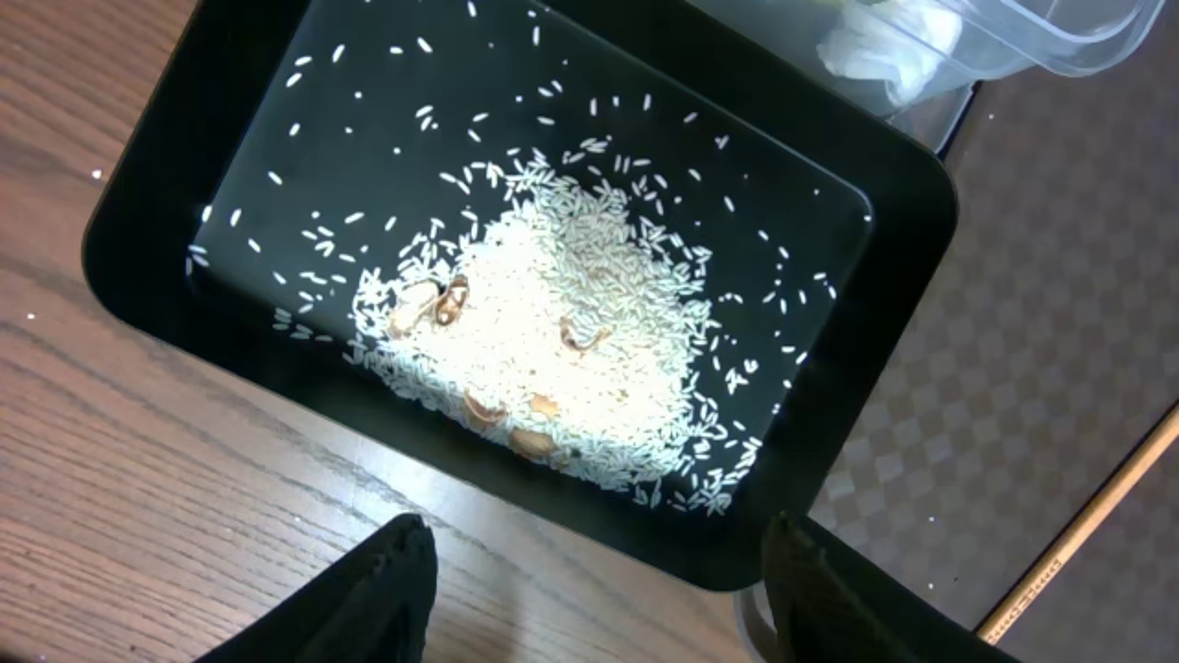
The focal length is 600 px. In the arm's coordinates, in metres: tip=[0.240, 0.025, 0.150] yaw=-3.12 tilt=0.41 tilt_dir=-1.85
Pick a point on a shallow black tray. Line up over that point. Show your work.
Shallow black tray: pixel (181, 150)
Spot straight below the gripper: (544, 390)
Offset right in the picture ≈ -0.131 m
Offset up in the picture ≈ 0.091 m
Picture right, in the arm's axes = (cos(yaw), sin(yaw)) = (cos(-3.12), sin(-3.12)) = (-1.000, -0.022)
Picture up, in the arm's axes = (-sin(yaw), cos(yaw)) = (0.022, -1.000)
Move = offset right × picture right + offset up × picture up = -0.131 × (-1.000, -0.022) + 0.091 × (0.022, -1.000) = (0.133, -0.088) m
Target = tip + move = (0.240, 0.025) + (0.133, -0.088) = (0.373, -0.063) m
Length of the move = √(0.133² + (-0.088)²) = 0.159 m
Lined up before the move (within 0.02 m)? 0.159 ≥ 0.02, so no
